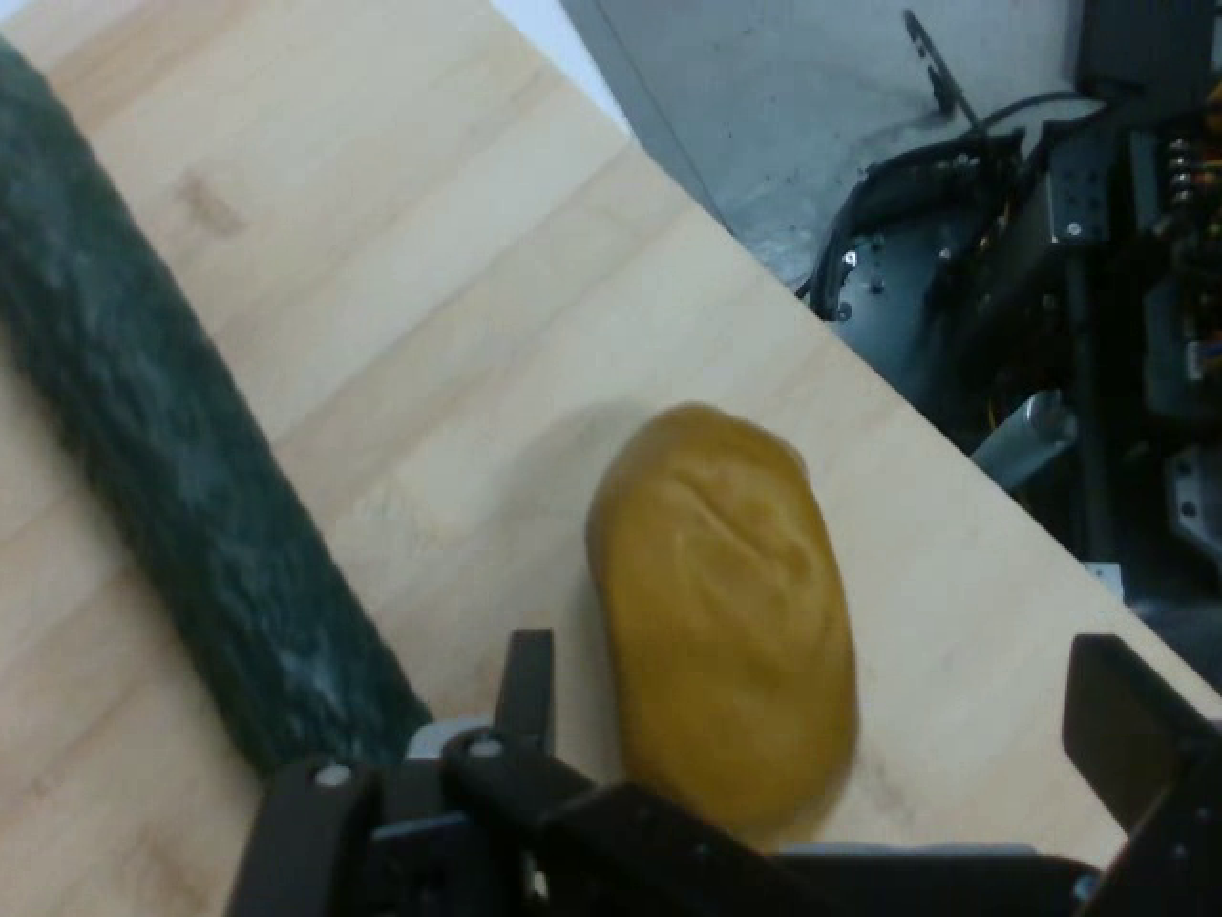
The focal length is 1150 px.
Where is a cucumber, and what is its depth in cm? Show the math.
Location: (172, 497)
Edges: (80, 467), (232, 378)
Size in the image = √((232 − 80)² + (467 − 378)²) = 176 px
True size ≈ 3.7 cm
Distance from the camera = focal length × true size ÷ size in the image = 1150 × 3.7 ÷ 176 = 24.2 cm
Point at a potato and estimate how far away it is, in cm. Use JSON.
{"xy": [724, 593], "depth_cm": 21.9}
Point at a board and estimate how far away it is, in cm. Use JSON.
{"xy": [419, 249], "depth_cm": 29.4}
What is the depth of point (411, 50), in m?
0.309
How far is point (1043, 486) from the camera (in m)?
0.646
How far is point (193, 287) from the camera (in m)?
0.289
